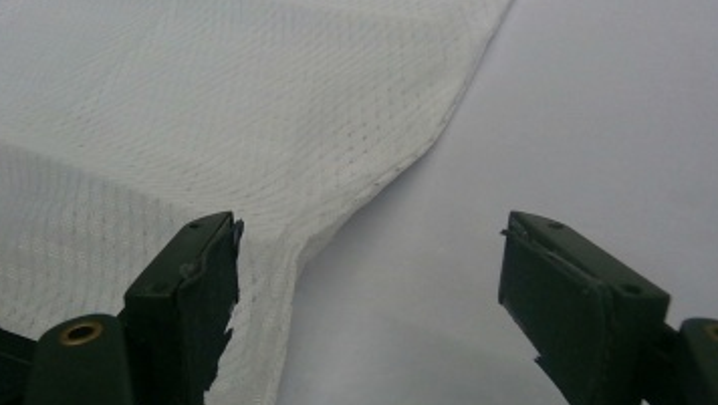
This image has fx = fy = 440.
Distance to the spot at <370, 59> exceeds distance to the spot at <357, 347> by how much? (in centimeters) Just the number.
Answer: 7.8
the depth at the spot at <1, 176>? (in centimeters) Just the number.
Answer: 21.1
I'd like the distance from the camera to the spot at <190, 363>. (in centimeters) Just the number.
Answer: 6.9
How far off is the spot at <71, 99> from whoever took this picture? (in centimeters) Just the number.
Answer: 23.9
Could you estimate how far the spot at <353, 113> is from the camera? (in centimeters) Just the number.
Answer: 21.5
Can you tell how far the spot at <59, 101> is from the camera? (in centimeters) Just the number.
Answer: 23.8
